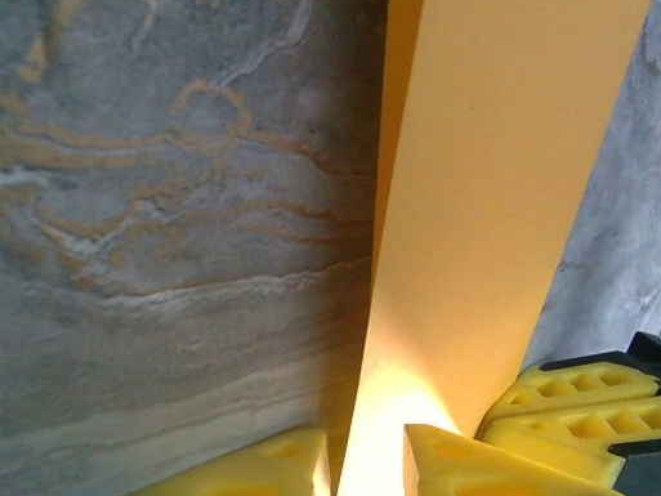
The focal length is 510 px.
(1) How far off is the spot at (303, 111) from whoever took this picture?
Solution: Approximately 2.6 inches.
(2) How distant is the paper at (505, 146) from the spot at (519, 178)?
Solution: Approximately 0.6 inches.
(3) Check which of the spot at (224, 474) and the paper at (505, 146) is farther from the camera.
Solution: The paper at (505, 146).
(4) Could you work out the distance between the spot at (224, 474) and the spot at (303, 111)?
Solution: Approximately 2.0 inches.
(5) Do you think the spot at (544, 108) or the spot at (331, 314) is closer to the camera?
Solution: The spot at (331, 314).
(6) Which is more close to camera, the spot at (519, 178) or the spot at (509, 340)?
Solution: The spot at (519, 178).
